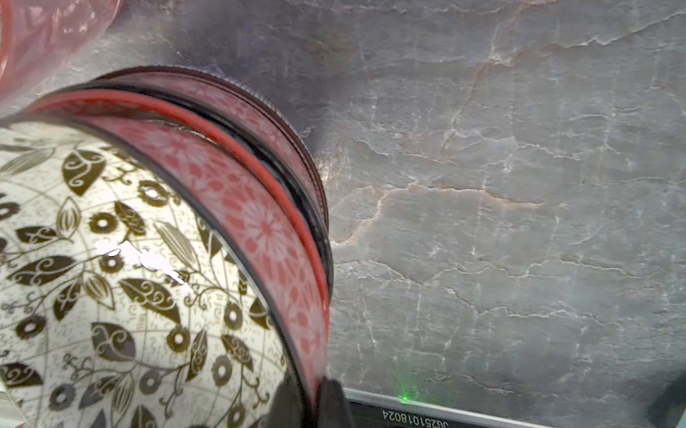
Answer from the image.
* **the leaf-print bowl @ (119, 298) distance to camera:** 15.3 cm
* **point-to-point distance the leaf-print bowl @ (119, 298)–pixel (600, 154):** 22.2 cm
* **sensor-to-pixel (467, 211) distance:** 22.6 cm
